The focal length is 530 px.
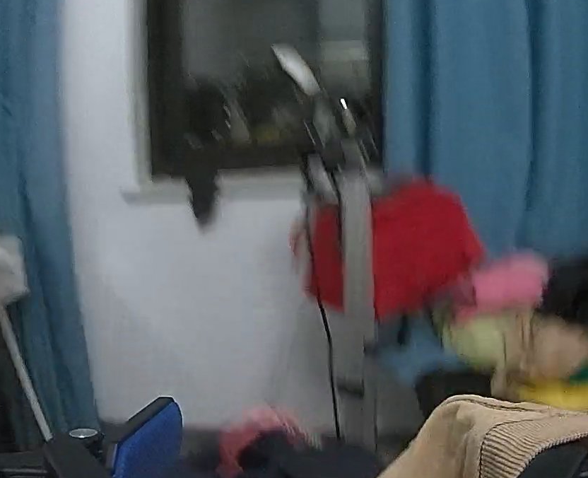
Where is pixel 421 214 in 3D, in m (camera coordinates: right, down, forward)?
(0.280, -0.055, 1.134)

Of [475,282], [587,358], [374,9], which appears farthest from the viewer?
[374,9]

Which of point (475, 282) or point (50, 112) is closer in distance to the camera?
point (475, 282)

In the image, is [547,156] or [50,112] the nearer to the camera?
[547,156]

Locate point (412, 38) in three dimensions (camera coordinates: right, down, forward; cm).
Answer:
(32.9, -57.0, 138.4)

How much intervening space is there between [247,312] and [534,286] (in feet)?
3.19

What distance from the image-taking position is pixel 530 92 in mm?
1339

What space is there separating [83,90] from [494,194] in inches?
57.48

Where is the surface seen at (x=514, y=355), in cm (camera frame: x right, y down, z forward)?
(49.2, 25.5, 107.7)

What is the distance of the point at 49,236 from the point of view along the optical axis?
1757mm

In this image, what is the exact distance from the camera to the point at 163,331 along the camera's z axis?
6.166ft

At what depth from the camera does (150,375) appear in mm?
1904

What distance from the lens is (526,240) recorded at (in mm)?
1390

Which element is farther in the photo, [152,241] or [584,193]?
[152,241]

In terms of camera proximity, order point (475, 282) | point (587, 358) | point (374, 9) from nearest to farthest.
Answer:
point (587, 358) → point (475, 282) → point (374, 9)

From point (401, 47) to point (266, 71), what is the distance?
0.56 meters

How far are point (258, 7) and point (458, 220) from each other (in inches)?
44.26

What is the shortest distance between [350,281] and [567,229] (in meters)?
0.75

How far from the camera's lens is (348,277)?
1072 millimetres

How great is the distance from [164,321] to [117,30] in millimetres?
1086

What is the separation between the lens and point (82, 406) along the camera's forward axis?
71.02 inches

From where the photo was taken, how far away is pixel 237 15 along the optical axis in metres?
1.76

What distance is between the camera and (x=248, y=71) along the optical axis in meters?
1.80
